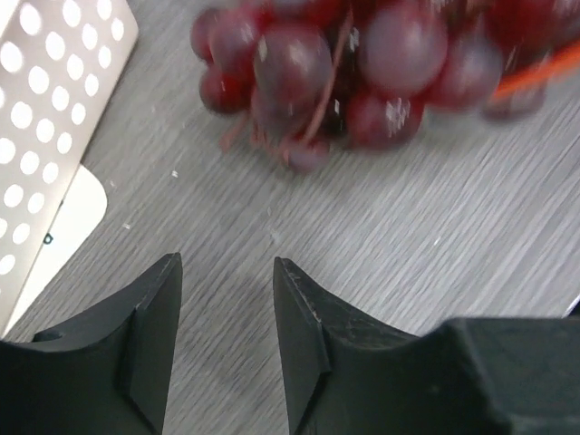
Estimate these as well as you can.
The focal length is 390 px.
> What's the approach-axis offset to the basket located at x=13, y=130 from the fingertips? (in centimetres) Just the number.
3.5
> Left of the end effector or right of it, where's the basket located at x=13, y=130?
left
